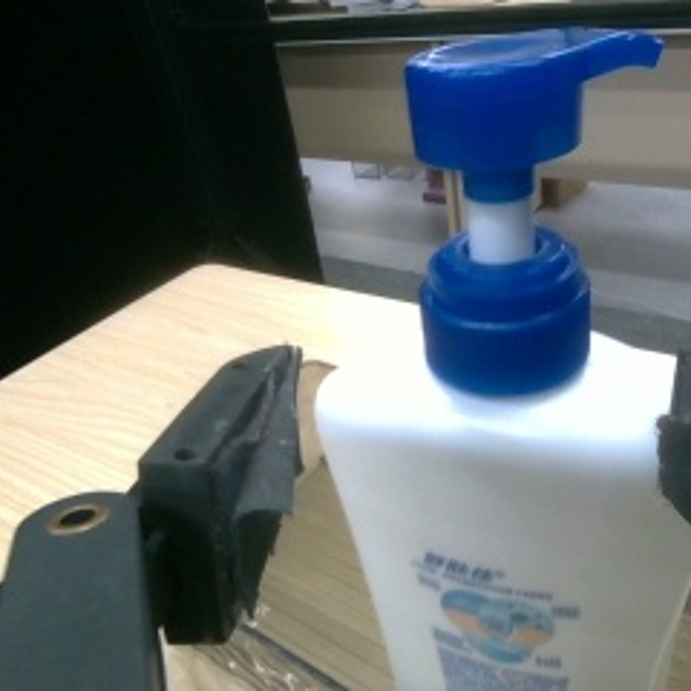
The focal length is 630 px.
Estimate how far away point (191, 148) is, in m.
1.420
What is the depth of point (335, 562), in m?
0.355
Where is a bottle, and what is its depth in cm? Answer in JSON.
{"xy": [531, 548], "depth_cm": 14.2}
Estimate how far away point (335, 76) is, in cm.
177.3
